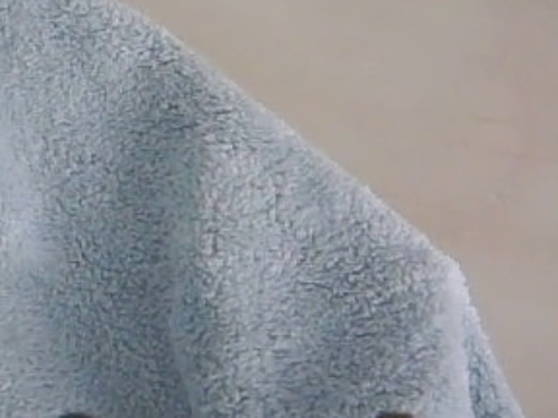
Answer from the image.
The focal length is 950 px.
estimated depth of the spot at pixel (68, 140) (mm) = 305
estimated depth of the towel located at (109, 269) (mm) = 291
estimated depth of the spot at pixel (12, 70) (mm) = 312
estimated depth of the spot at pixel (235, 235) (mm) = 267
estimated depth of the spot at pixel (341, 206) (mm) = 271
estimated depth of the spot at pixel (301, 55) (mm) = 335
